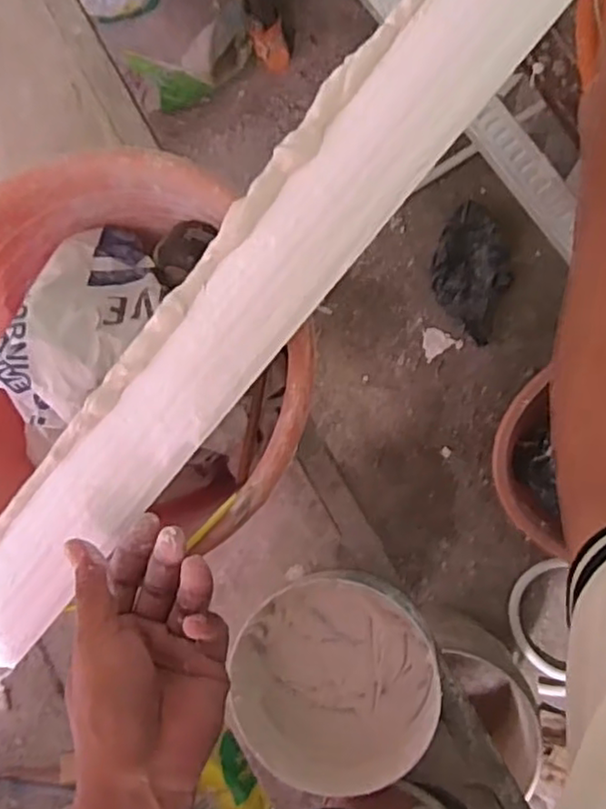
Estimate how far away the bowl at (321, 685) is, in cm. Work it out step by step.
Opposite edges: (334, 571), (334, 800)
Real span ≈ 20.1 cm
Span in the image = 800 - 571 = 229 px
Focal length ≈ 650 px
Distance = focal length × real span / span in the image = 650 × 20.1 / 229 = 57.1 cm
